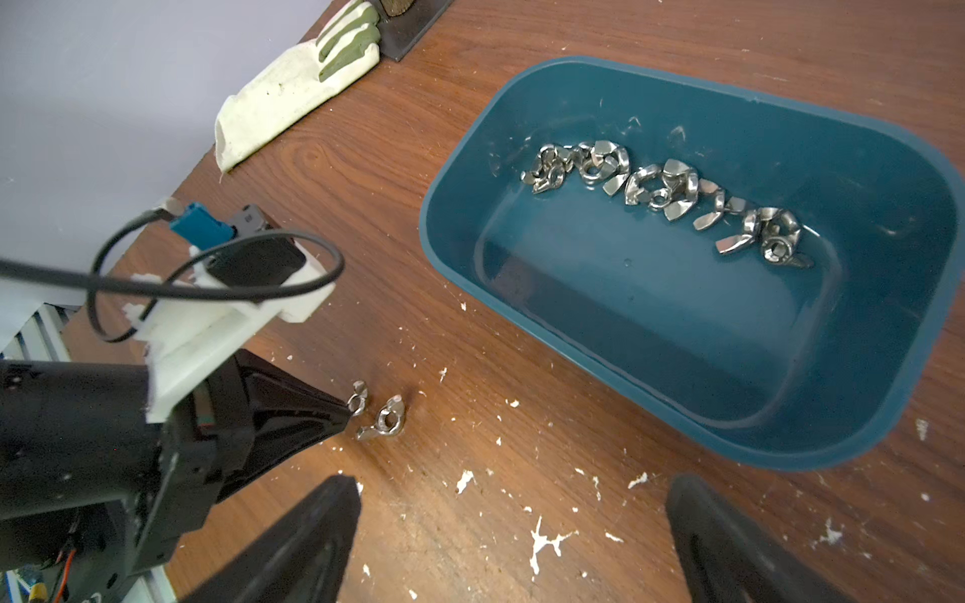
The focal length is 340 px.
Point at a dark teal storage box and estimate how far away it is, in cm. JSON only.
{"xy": [775, 361], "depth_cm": 19.2}
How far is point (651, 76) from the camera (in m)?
0.20
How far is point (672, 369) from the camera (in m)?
0.20
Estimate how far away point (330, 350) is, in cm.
29.2
